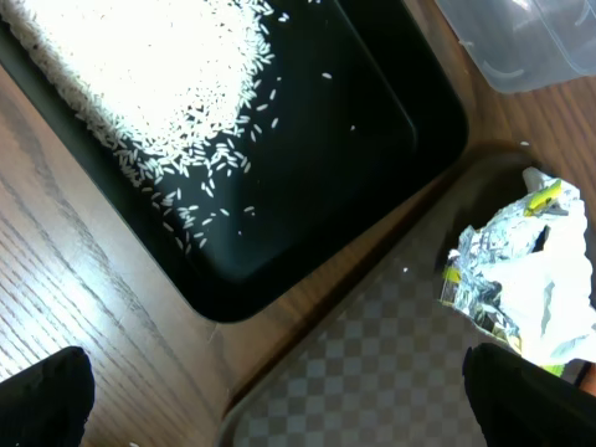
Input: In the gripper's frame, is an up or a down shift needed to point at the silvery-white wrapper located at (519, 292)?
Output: down
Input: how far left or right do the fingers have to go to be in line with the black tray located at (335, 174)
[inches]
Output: right 1.5 inches
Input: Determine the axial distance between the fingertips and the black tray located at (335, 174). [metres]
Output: 0.170 metres
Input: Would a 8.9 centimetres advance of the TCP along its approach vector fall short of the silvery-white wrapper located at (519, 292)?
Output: yep
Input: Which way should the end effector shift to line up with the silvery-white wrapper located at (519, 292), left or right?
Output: right
